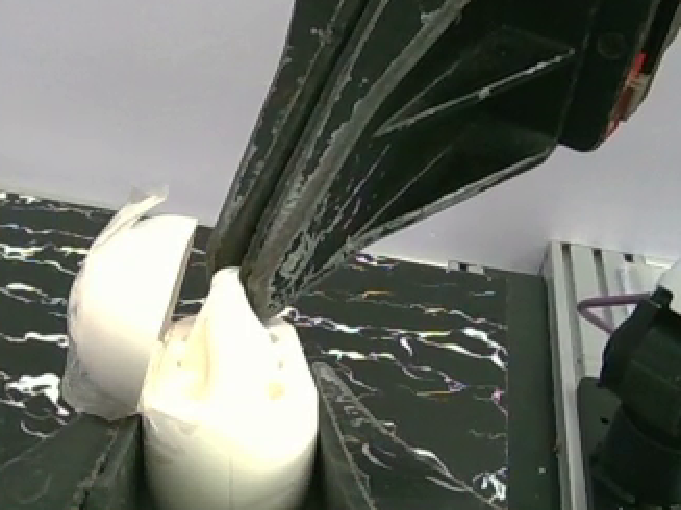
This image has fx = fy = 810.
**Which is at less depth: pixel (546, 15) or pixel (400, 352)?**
Pixel (546, 15)

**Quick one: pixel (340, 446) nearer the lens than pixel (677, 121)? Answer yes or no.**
Yes

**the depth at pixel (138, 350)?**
4.6 inches

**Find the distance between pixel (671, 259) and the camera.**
33.2 inches

